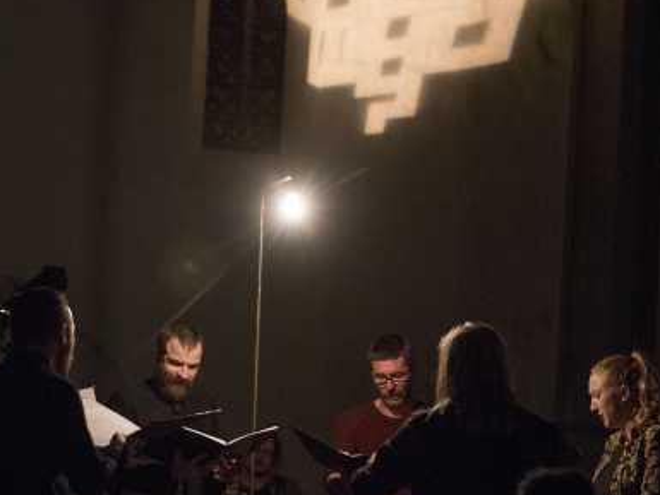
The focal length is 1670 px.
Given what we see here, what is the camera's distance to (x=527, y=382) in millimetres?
12499

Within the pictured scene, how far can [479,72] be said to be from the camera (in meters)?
12.7

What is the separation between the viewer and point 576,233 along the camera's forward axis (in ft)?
41.8

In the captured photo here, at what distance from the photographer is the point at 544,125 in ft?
41.7

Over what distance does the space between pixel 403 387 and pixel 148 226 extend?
406 centimetres

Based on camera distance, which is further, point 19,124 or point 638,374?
point 19,124

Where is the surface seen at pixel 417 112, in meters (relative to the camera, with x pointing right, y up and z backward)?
(0.66, 1.03, -12.73)

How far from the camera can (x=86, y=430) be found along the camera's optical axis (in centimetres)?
533

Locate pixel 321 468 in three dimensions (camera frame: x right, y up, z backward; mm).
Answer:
(-65, -1649, -12471)

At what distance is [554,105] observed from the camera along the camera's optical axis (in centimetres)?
1271

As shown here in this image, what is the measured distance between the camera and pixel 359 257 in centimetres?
1264

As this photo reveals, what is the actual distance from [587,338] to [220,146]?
3140mm

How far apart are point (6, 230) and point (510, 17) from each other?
4136mm

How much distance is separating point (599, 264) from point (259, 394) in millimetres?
2729

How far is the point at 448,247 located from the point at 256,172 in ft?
5.15

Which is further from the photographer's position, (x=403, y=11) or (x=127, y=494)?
(x=403, y=11)

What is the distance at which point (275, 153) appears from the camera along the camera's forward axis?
1277cm

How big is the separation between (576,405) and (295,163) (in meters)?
2.76

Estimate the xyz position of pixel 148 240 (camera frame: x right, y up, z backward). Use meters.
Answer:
(-1.37, 0.05, -12.51)

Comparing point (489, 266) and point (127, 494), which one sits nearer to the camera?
point (127, 494)

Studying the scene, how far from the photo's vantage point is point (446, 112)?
12776mm
